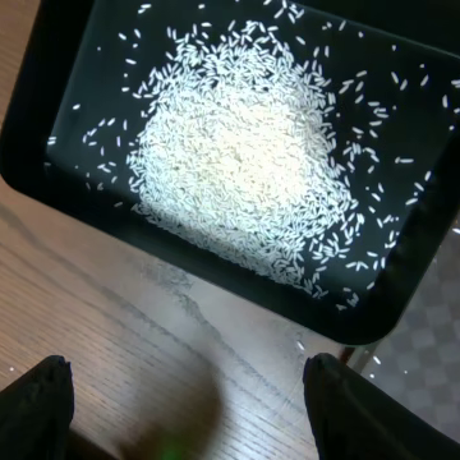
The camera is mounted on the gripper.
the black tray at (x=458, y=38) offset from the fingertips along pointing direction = 181 mm
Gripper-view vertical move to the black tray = up
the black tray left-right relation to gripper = right
